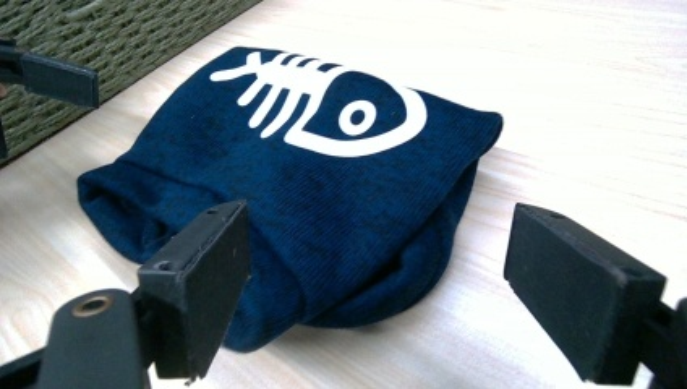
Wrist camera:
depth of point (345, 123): 18.7 centimetres
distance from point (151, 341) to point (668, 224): 21.8 centimetres
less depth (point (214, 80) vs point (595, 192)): point (595, 192)
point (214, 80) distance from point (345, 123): 11.0 centimetres
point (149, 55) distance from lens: 36.4 centimetres
